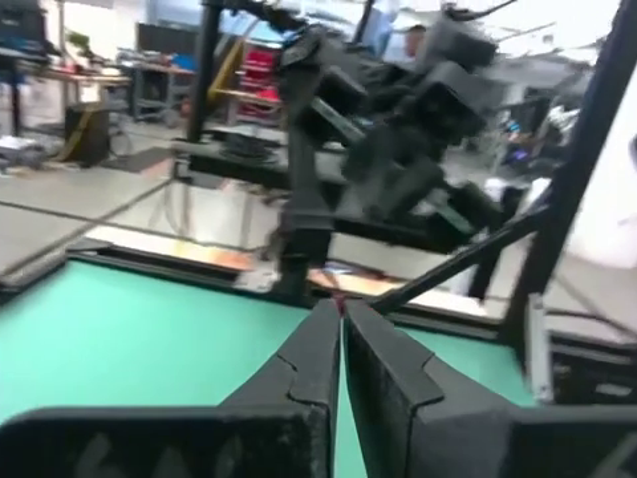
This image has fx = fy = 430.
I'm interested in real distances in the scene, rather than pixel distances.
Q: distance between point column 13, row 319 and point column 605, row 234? 460.9 cm.
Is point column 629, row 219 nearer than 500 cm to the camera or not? Yes.
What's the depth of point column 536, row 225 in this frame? 62.7 cm.
